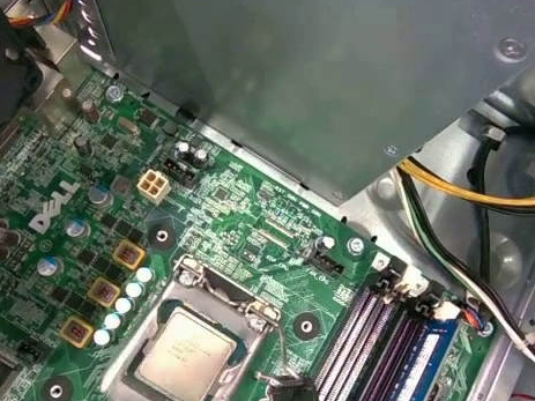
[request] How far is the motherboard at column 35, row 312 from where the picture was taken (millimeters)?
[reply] About 189 millimeters from the camera.
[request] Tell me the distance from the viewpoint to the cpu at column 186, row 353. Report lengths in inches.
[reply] I'd say 7.4 inches.
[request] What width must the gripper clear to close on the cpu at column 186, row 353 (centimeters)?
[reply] 3.0 centimeters
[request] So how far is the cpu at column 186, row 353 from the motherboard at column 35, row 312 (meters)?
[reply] Roughly 0.065 meters.
